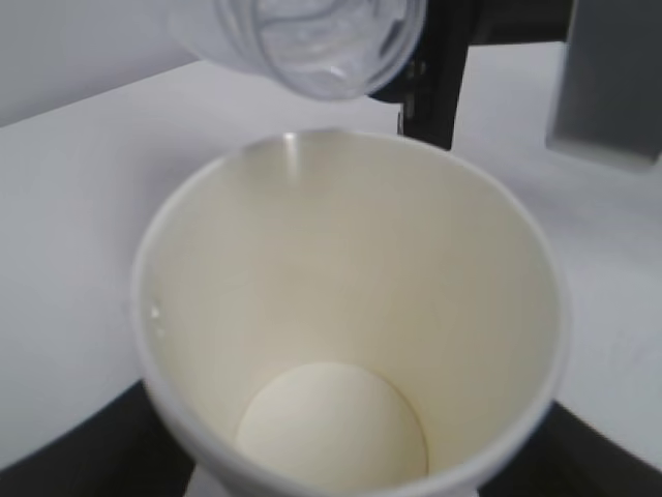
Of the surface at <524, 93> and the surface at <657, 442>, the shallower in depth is the surface at <657, 442>.
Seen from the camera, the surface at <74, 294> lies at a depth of 251 mm.
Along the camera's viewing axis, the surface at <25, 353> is 226 mm out.
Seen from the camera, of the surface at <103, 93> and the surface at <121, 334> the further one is the surface at <103, 93>.
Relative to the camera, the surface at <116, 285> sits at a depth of 255 mm.
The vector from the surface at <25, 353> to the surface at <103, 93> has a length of 230 mm.
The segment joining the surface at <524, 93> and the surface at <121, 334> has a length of 348 mm.
